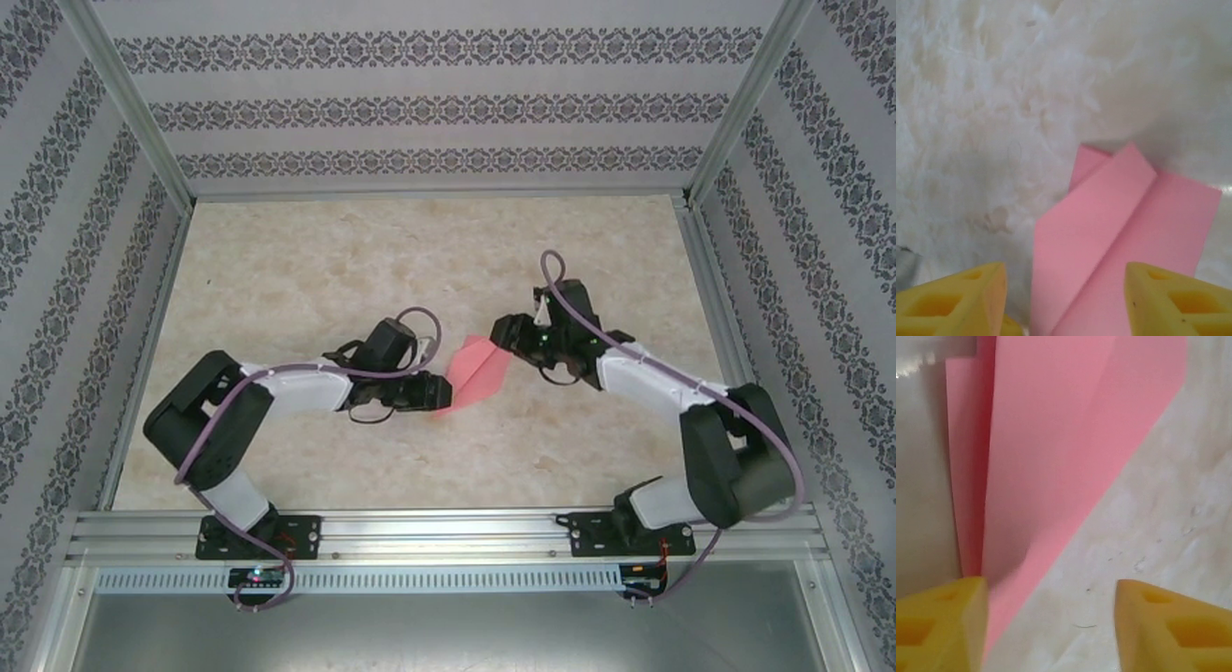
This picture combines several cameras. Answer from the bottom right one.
side shift to align with the paper seen at [1064, 374] (millimeters) = 4 to the right
remaining stroke from the jaw tips to the paper seen at [1064, 374] (millimeters) = 47
